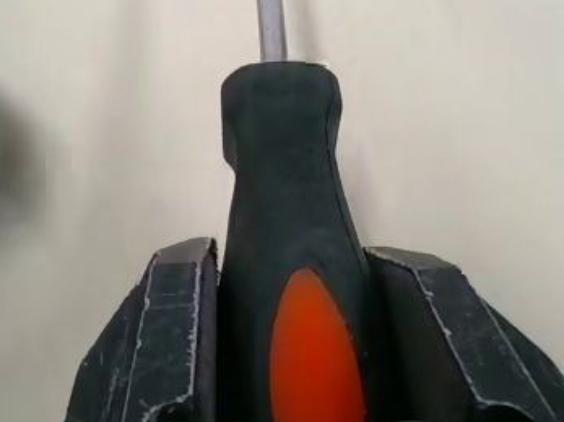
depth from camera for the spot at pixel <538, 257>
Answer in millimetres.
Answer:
~125 mm
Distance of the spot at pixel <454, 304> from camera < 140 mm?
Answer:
Yes
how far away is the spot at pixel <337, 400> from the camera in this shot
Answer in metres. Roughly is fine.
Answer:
~0.07 m
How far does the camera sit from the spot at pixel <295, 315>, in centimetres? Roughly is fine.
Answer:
~8 cm
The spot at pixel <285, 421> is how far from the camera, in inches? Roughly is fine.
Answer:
~3 in
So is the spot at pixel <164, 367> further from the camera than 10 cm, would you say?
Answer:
No
